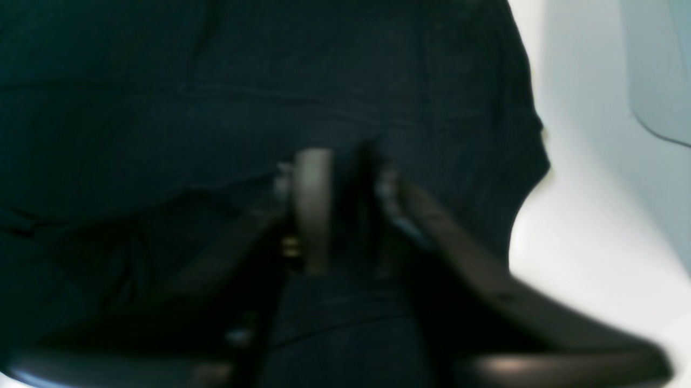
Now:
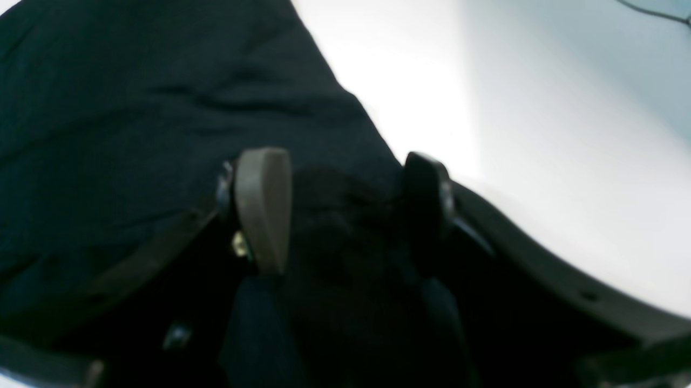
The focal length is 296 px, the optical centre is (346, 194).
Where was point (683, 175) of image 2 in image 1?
[656, 262]
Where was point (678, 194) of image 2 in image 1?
[650, 273]
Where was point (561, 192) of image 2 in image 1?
[577, 254]
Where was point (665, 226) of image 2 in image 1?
[635, 290]
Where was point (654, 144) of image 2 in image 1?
[643, 238]
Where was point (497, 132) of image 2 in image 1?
[546, 208]
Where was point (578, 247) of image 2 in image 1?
[579, 290]
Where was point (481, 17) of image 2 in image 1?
[553, 128]
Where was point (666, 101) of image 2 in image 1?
[660, 212]
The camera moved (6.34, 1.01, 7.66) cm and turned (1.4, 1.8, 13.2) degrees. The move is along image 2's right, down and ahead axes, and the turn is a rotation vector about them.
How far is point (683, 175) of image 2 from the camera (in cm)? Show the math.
In image 1: (656, 262)
Lens distortion: too large to triangulate
Depth by eye ≈ 12.0 cm
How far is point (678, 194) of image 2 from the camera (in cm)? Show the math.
In image 1: (650, 273)
Lens distortion: too large to triangulate
Depth by eye ≈ 11.8 cm
